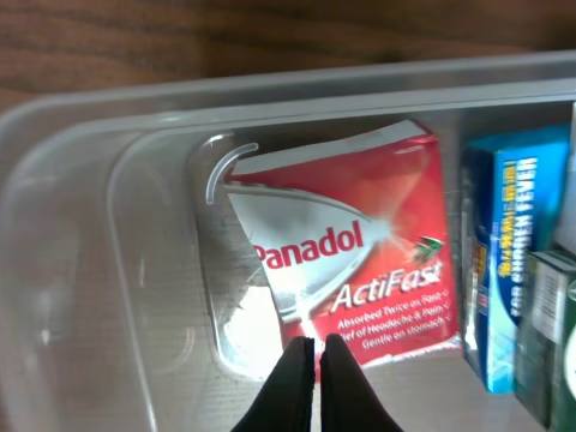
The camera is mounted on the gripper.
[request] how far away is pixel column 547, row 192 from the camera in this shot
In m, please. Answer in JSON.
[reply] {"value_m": 0.133}
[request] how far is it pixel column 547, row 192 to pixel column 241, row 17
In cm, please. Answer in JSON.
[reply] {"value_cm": 12.7}
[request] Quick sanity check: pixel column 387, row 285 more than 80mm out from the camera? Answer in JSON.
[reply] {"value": true}
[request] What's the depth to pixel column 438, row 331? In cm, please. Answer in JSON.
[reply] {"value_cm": 13.4}
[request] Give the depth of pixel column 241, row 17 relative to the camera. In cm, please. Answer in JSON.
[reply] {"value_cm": 14.4}
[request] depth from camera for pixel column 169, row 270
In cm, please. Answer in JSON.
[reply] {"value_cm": 16.8}
